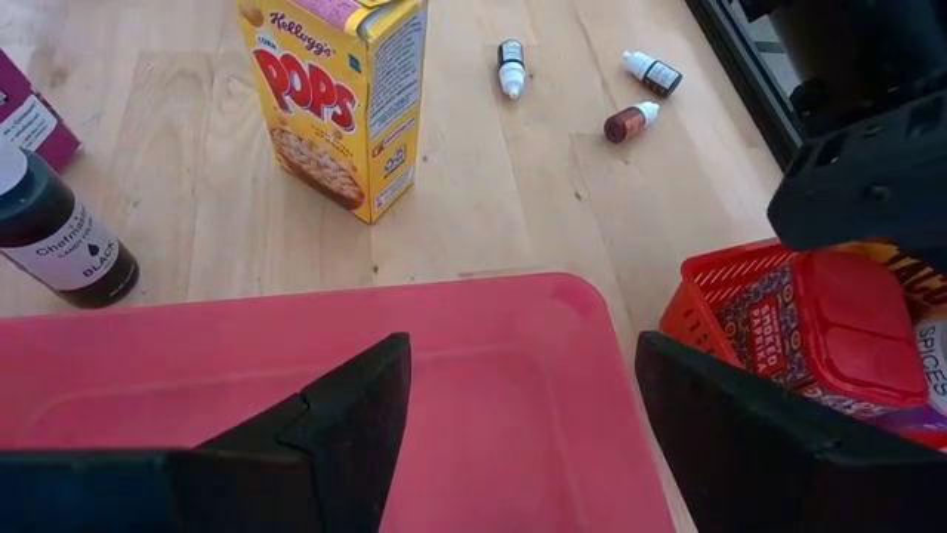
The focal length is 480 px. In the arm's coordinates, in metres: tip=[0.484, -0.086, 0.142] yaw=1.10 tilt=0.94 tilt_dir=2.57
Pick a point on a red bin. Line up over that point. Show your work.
Red bin: at (801, 333)
Where the gripper would land: (458, 467)
Offset right in the image ≈ 0.132 m
Offset up in the image ≈ 0.041 m
Image right, in the arm's axes = (cos(yaw), sin(yaw)) = (cos(1.10), sin(1.10)) = (0.454, 0.891)
Image up, in the arm's axes = (-sin(yaw), cos(yaw)) = (-0.891, 0.454)
Move = offset right × image right + offset up × image up = 0.132 × (0.454, 0.891) + 0.041 × (-0.891, 0.454) = (0.023, 0.136) m
Target = tip + move = (0.484, -0.086) + (0.023, 0.136) = (0.507, 0.050) m
Length of the move = √(0.023² + 0.136²) = 0.138 m
Lined up to begin with (within 0.02 m)? 0.138 ≥ 0.02, so no
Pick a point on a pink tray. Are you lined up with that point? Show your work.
Pink tray: at (296, 369)
Where the gripper would land: (458, 467)
Offset right in the image ≈ -0.081 m
Offset up in the image ≈ 0.041 m
Image right, in the arm's axes = (cos(yaw), sin(yaw)) = (cos(1.10), sin(1.10)) = (0.454, 0.891)
Image up, in the arm's axes = (-sin(yaw), cos(yaw)) = (-0.891, 0.454)
Move = offset right × image right + offset up × image up = -0.081 × (0.454, 0.891) + 0.041 × (-0.891, 0.454) = (-0.073, -0.054) m
Target = tip + move = (0.484, -0.086) + (-0.073, -0.054) = (0.411, -0.140) m
Length of the move = √((-0.073)² + (-0.054)²) = 0.091 m
Lined up (within 0.02 m)? 0.091 ≥ 0.02, so no
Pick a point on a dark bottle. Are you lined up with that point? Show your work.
Dark bottle: at (61, 222)
Where the gripper would land: (458, 467)
Offset right in the image ≈ -0.166 m
Offset up in the image ≈ 0.071 m
Image right, in the arm's axes = (cos(yaw), sin(yaw)) = (cos(1.10), sin(1.10)) = (0.454, 0.891)
Image up, in the arm's axes = (-sin(yaw), cos(yaw)) = (-0.891, 0.454)
Move = offset right × image right + offset up × image up = -0.166 × (0.454, 0.891) + 0.071 × (-0.891, 0.454) = (-0.139, -0.116) m
Target = tip + move = (0.484, -0.086) + (-0.139, -0.116) = (0.345, -0.202) m
Length of the move = √((-0.139)² + (-0.116)²) = 0.181 m
Lined up (within 0.02 m)? 0.181 ≥ 0.02, so no
